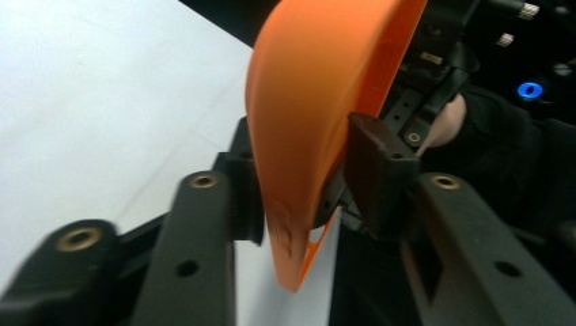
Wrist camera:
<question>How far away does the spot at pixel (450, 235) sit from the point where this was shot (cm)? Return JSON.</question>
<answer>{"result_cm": 6.2}</answer>
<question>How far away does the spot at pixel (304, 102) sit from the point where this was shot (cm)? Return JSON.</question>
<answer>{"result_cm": 6.0}</answer>
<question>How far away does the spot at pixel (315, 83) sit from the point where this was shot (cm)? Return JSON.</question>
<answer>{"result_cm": 5.8}</answer>
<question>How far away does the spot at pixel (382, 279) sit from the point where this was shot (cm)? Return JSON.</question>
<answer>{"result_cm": 33.0}</answer>
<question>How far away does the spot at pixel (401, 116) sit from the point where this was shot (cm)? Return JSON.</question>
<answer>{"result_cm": 15.7}</answer>
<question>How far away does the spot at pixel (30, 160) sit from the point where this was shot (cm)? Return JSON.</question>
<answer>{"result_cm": 22.7}</answer>
